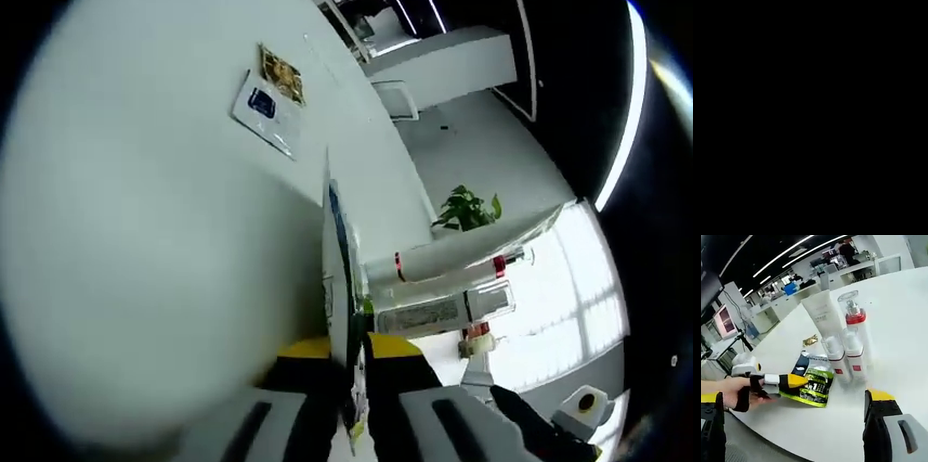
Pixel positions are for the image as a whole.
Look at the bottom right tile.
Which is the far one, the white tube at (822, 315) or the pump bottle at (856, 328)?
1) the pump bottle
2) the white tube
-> 2)
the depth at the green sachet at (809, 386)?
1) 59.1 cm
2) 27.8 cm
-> 2)
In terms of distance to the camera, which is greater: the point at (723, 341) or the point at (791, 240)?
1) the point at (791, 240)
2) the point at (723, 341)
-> 1)
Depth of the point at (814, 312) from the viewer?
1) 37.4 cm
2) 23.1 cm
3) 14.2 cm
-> 2)
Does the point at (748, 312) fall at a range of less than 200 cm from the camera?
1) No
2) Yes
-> 1)
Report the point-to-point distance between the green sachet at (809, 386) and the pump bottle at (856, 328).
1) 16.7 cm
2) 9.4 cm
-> 1)
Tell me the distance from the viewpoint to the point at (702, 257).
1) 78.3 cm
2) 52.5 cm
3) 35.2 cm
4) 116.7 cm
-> 3)
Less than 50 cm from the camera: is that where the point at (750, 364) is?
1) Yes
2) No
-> 1)
